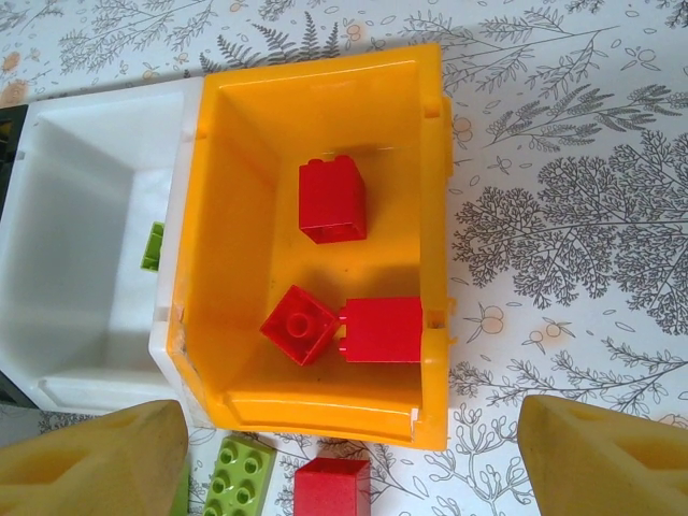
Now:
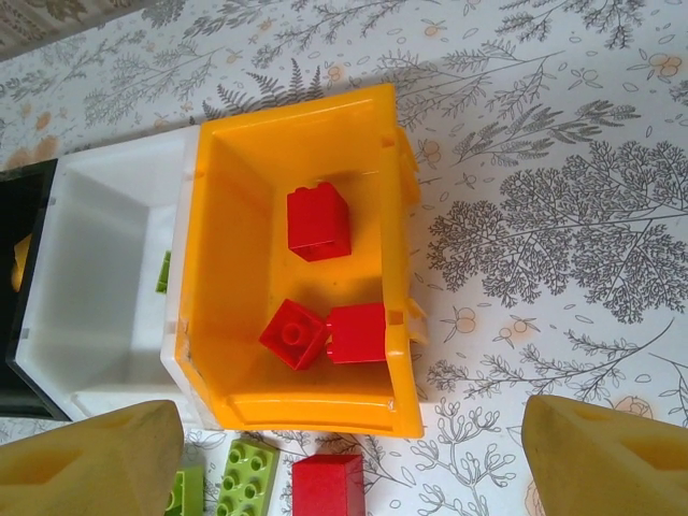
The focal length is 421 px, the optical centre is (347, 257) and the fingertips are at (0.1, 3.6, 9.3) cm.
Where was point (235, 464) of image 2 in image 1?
[227, 465]
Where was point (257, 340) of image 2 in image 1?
[257, 329]
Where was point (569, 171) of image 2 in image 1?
[616, 162]
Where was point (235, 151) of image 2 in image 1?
[243, 111]
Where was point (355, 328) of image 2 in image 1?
[376, 324]
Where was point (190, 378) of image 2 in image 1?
[183, 373]
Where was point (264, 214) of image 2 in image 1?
[270, 187]
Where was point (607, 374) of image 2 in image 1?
[648, 389]
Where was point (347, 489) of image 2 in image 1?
[356, 503]
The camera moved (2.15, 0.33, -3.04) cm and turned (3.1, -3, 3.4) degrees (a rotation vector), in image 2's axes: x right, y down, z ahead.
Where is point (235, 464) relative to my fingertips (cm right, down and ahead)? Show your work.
In image 1: (227, 465)
Lens distortion: small
Without the rotation = (227, 465) rotated by (-3.1, 3, -3.4) degrees = (261, 498)
Parallax in y = 498 − 464 = 34 px
Pixels from centre = 498 − 257 = 241 px
Depth = (focal length × move down − pixels from centre × move ahead) ÷ parallax = (421 × 0.33 − 241 × (-3.04)) ÷ 34 = (138.93 − (-732.64)) ÷ 34 = 871.57 ÷ 34 = 25.6 cm
Right of the camera = (x − centre x) × depth ÷ focal length = (235 − 347) × 25.6 ÷ 421 = -6.8 cm
Down from the camera = (y − centre y) × depth ÷ focal length = (464 − 257) × 25.6 ÷ 421 = 12.6 cm
Offset = (right, down, depth) − fingertips = (-6.8, 12.6, 25.6) − (0.1, 3.6, 9.3) = (-6.9, 9.0, 16.3) cm
Would closing now pinch that exact spot? no
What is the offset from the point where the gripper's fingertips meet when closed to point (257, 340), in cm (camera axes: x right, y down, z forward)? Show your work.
In image 1: (257, 329)
Lens distortion: small
Without the rotation = (257, 329) rotated by (-3.1, 3, -3.4) degrees = (284, 356)
Parallax in x = 284 − 257 = 27 px
Pixels from centre = 284 − 347 = -63 px
Depth = (focal length × move right − pixels from centre × move ahead) ÷ parallax = (421 × 2.15 − (-63) × (-3.04)) ÷ 27 = (905.15 − 191.52) ÷ 27 = 713.63 ÷ 27 = 26.4 cm
Right of the camera = (x − centre x) × depth ÷ focal length = (257 − 347) × 26.4 ÷ 421 = -5.6 cm
Down from the camera = (y − centre y) × depth ÷ focal length = (340 − 257) × 26.4 ÷ 421 = 5.2 cm
Offset = (right, down, depth) − fingertips = (-5.6, 5.2, 26.4) − (0.1, 3.6, 9.3) = (-5.7, 1.6, 17.1) cm
Would closing now pinch that exact spot? no
